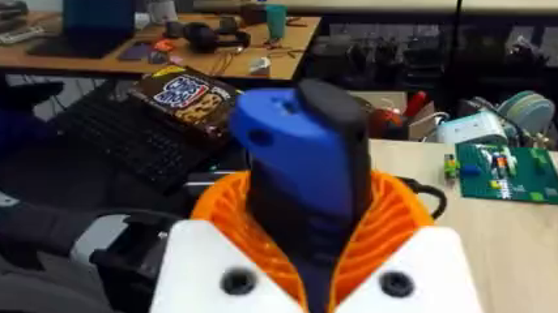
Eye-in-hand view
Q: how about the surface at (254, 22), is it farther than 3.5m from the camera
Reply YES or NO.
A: NO
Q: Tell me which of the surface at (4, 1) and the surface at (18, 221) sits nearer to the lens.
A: the surface at (18, 221)
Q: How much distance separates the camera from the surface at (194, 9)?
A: 2.23m
